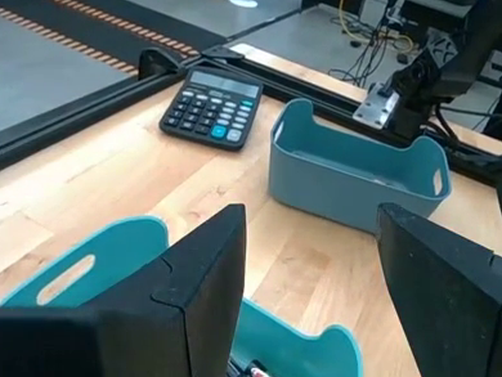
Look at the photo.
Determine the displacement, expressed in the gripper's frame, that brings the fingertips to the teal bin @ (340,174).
right by 58 mm, down by 113 mm, forward by 303 mm
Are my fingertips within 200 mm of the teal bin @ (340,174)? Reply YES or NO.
NO
